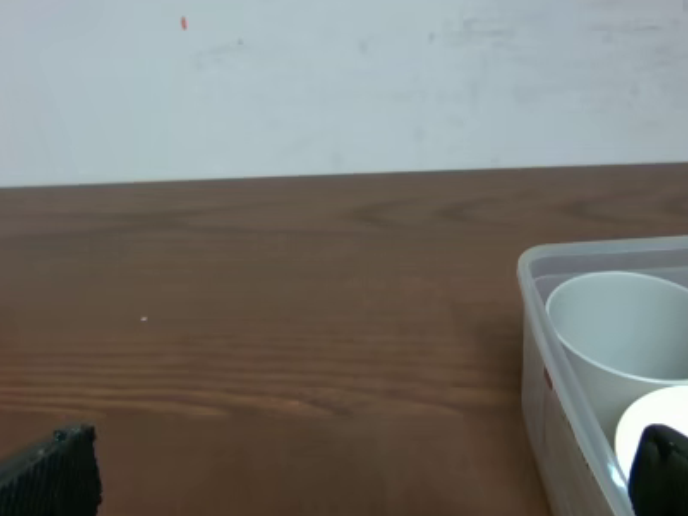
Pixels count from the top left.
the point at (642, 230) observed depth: 0.467 metres
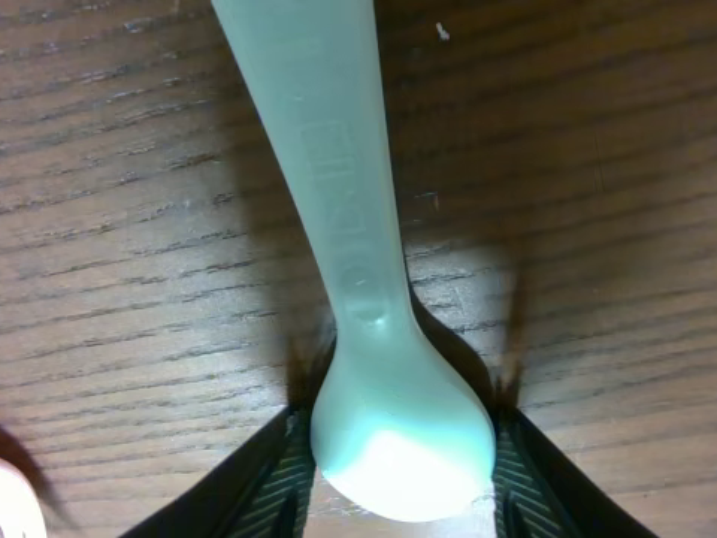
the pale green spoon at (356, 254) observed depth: 0.071 metres
